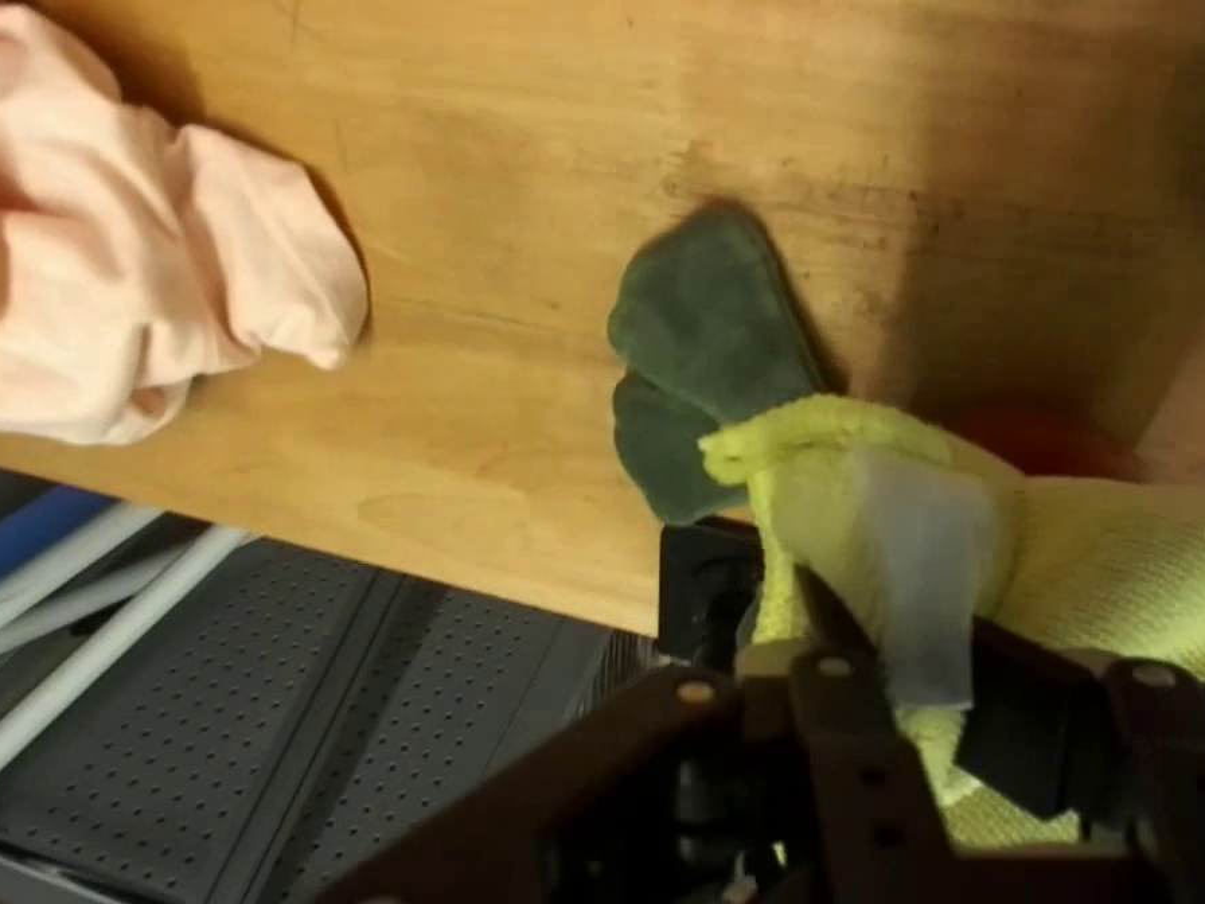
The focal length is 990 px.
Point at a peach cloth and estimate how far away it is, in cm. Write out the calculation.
Pixel: (88, 254)
Edges: (94, 54), (94, 444)
Apparent span = 444 - 54 = 390 px
Actual span: about 13.2 cm
Depth = focal length * actual span / apparent span = 990 * 13.2 / 390 = 33.5 cm
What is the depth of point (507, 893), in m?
0.089
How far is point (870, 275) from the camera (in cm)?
29.3
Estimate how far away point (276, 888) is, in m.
0.889
